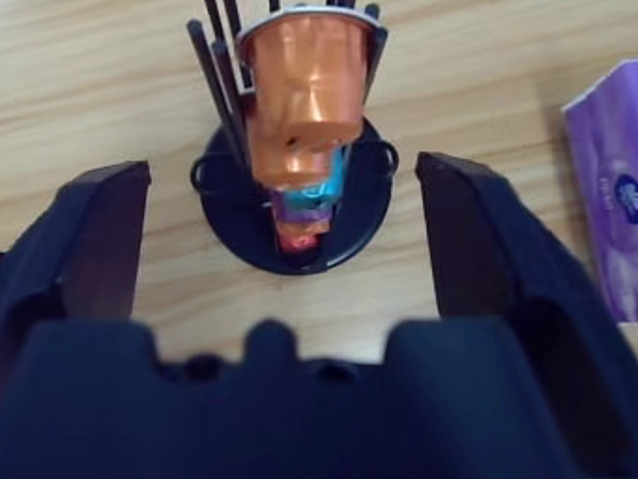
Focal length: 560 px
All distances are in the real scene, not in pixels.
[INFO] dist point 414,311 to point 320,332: 5.2 cm.
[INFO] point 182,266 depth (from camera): 30.9 cm.
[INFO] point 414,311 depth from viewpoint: 31.1 cm.
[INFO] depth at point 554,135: 33.2 cm.
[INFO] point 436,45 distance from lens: 33.9 cm.
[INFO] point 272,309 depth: 30.8 cm.
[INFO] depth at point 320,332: 30.7 cm.
